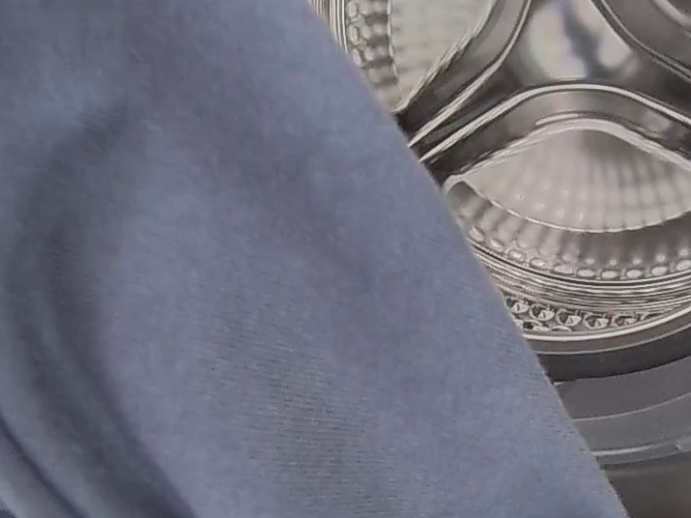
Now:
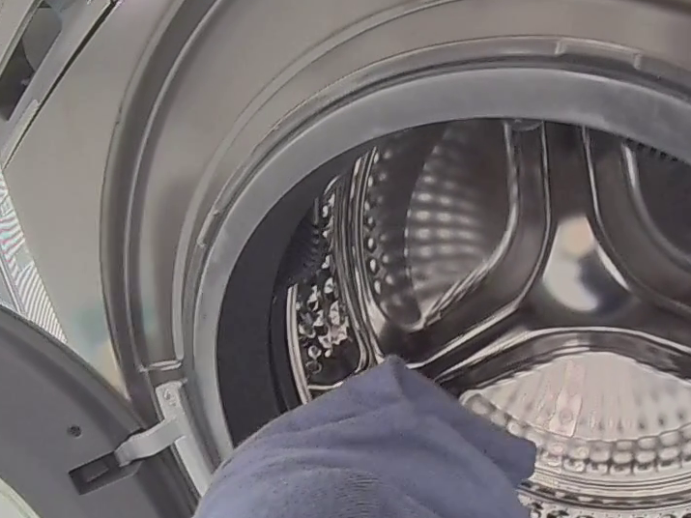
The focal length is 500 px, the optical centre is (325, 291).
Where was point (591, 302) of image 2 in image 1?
[578, 72]
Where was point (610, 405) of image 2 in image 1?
[596, 190]
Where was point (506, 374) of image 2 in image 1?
[490, 153]
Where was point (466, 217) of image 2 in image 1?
out of view
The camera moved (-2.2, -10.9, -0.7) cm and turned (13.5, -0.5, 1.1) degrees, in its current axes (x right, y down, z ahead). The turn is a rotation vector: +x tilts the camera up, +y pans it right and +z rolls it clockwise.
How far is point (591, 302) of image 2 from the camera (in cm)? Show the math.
In image 1: (578, 72)
Lens distortion: too large to triangulate
Depth ≈ 39.8 cm
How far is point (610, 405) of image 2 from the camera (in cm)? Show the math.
In image 1: (596, 190)
Lens distortion: too large to triangulate
Depth ≈ 43.0 cm
